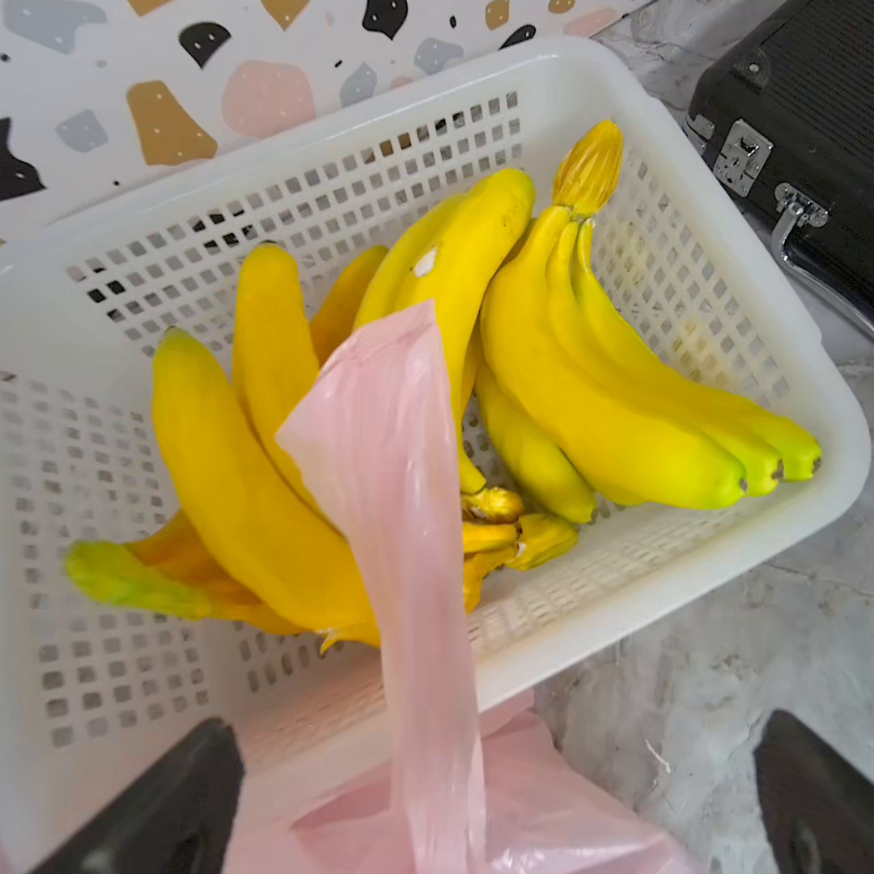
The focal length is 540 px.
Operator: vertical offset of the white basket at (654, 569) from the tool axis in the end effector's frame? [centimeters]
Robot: 5.2 down
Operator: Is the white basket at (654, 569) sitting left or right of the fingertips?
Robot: right
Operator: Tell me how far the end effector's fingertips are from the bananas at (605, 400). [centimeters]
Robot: 14.2
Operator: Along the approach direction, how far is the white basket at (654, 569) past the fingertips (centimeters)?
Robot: 10.5
